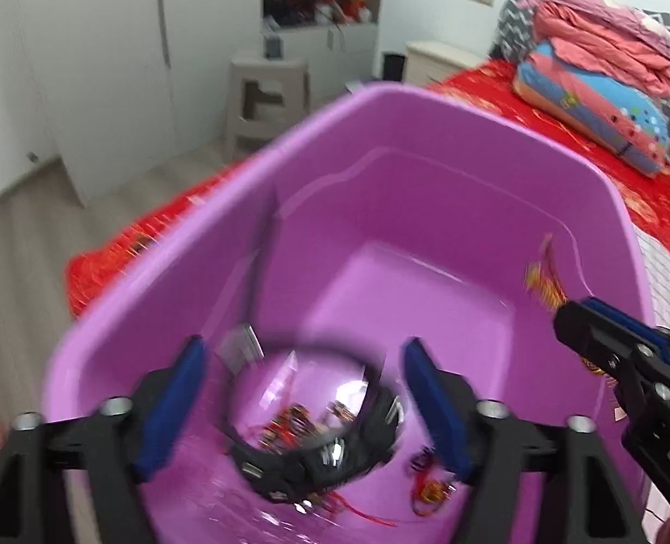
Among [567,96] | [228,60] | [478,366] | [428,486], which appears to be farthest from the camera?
[228,60]

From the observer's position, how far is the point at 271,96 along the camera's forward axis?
1.273 meters

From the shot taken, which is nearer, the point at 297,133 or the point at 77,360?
the point at 77,360

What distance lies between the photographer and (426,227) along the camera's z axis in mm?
352

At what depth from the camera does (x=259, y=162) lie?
173 millimetres

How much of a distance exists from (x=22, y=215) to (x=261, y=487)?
172.7 centimetres

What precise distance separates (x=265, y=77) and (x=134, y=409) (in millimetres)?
1239

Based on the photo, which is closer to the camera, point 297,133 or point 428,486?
point 297,133

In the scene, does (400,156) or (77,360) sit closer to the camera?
(77,360)

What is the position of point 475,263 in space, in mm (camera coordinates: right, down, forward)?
(156, -8, 347)

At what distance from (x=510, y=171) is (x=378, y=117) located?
0.133 meters

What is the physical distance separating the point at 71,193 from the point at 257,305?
1512 mm

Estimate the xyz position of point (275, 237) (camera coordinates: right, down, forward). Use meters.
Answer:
(-0.037, -0.022, 0.206)

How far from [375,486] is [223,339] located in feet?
0.563

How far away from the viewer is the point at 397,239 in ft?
1.236

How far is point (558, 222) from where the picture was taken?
26.8 centimetres

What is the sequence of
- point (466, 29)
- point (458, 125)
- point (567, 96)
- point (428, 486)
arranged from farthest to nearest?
point (466, 29), point (567, 96), point (458, 125), point (428, 486)

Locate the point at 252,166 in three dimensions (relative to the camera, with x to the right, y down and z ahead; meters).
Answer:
(-0.044, -0.058, 0.172)

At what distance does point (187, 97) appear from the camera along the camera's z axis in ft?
3.880

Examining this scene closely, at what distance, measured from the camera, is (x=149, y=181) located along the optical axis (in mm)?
1228

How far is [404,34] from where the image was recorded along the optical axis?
1.757m

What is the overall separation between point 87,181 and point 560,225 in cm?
147.0

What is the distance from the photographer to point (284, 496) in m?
0.090
